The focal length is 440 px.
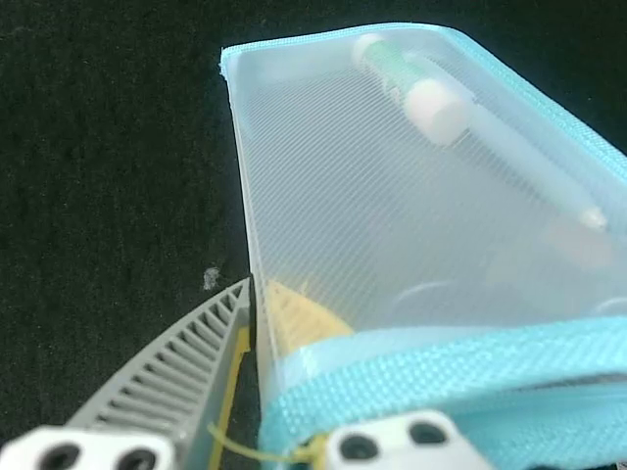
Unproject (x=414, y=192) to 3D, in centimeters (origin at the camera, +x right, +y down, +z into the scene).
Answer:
(5.3, -1.6, 20.8)

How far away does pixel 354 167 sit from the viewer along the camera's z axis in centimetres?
21.4

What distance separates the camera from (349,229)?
19.8 cm

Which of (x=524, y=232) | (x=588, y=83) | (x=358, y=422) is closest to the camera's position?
(x=358, y=422)

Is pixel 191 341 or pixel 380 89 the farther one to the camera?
pixel 380 89

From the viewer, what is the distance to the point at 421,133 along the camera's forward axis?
228mm

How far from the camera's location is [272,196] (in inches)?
8.24

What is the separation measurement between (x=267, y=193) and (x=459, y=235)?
0.291 feet

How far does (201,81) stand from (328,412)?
243 mm

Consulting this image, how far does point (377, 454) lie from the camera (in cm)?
7.2

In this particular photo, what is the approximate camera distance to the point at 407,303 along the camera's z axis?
18.0 cm

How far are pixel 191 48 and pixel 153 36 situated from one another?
0.083ft

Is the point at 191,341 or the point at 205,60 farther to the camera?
the point at 205,60

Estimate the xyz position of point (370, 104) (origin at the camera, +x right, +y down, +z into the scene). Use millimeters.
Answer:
(37, -67, 241)

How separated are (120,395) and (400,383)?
0.174ft

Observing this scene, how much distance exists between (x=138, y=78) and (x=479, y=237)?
0.725 ft

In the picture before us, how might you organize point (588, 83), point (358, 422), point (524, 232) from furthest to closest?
point (588, 83) → point (524, 232) → point (358, 422)

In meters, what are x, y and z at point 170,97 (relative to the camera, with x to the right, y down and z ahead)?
(-0.082, -0.081, 0.278)

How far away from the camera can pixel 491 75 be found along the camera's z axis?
22.6 centimetres

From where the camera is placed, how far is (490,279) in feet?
0.603

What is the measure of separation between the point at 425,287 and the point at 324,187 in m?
0.064

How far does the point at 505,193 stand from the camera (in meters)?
0.206

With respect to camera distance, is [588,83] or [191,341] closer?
[191,341]
